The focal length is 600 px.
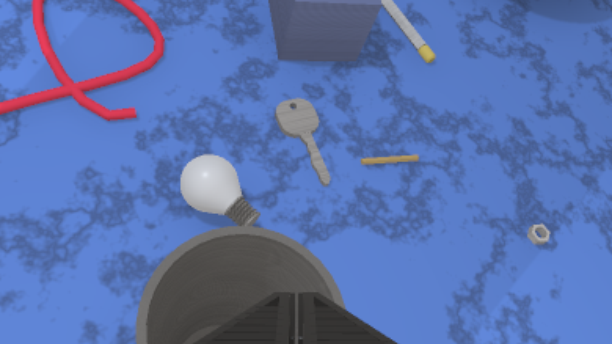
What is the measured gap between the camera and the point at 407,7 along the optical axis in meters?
0.39

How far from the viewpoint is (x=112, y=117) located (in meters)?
0.30

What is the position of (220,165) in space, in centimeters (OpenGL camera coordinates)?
(-3.9, 0.3, -27.4)

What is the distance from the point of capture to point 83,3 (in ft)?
1.09

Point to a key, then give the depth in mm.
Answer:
[302,129], 321 mm

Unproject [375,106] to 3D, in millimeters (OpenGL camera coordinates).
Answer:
(40, 38, -345)

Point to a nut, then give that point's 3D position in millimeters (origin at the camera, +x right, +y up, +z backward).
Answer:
(535,237), at (122, -35, -321)

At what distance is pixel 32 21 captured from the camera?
32.0 cm

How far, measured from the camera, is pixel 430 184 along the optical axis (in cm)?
32.8

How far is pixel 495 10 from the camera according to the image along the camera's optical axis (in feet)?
1.34

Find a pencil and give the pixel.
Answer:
[405, 25]

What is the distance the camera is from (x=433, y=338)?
286 mm

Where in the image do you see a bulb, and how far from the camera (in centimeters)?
(215, 189), 27.0 centimeters

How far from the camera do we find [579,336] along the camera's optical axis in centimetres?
30.4
